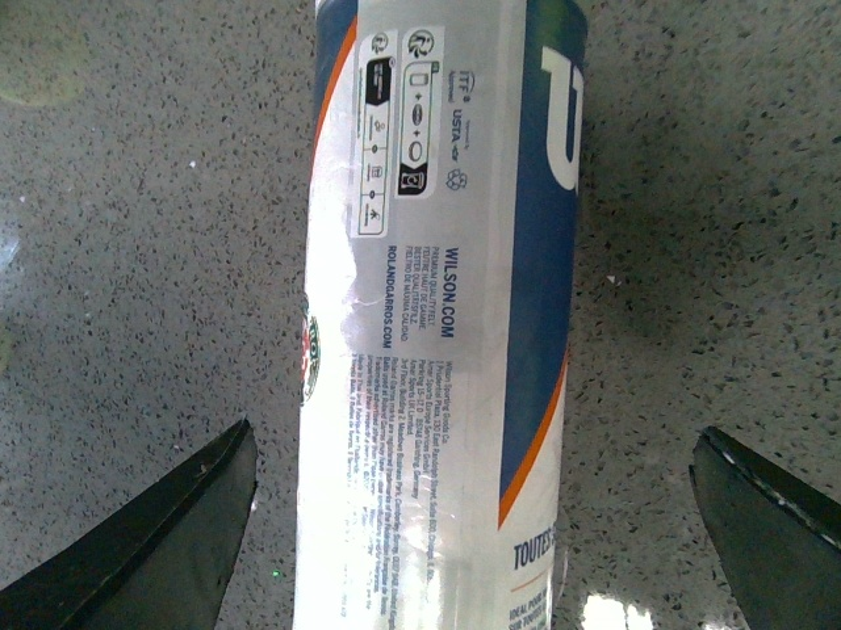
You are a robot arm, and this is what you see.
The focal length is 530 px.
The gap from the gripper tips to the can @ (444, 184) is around 5.4 centimetres.
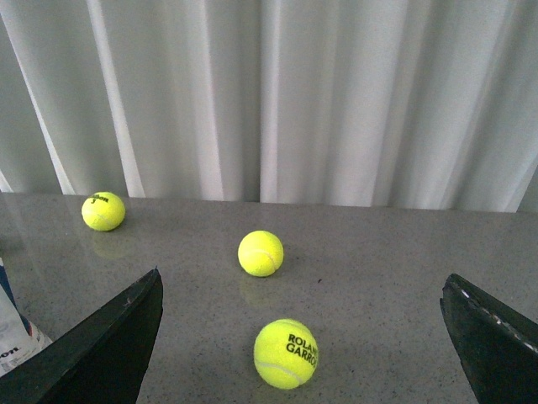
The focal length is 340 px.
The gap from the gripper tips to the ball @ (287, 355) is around 25.9 centimetres.
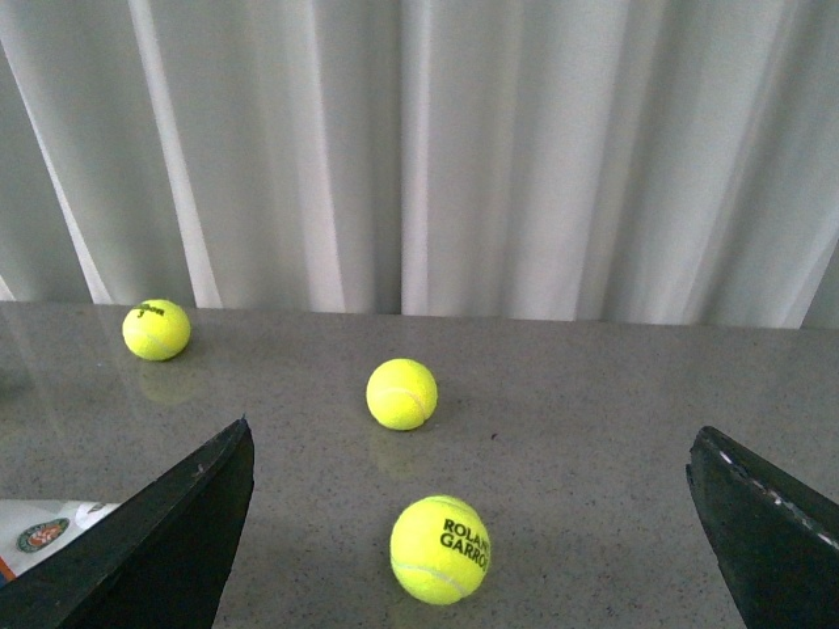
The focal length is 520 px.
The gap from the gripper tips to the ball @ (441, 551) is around 25.9 centimetres.
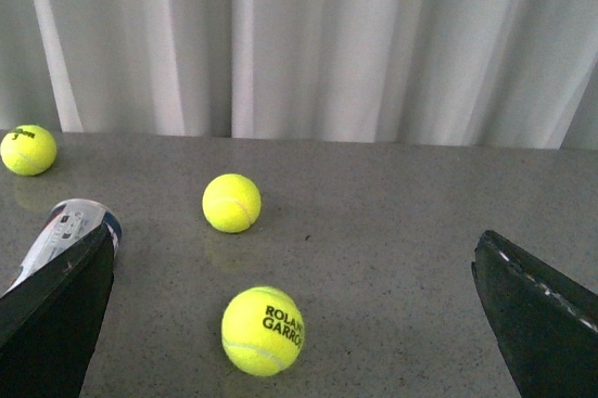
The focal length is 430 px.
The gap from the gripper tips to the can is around 36.6 centimetres.
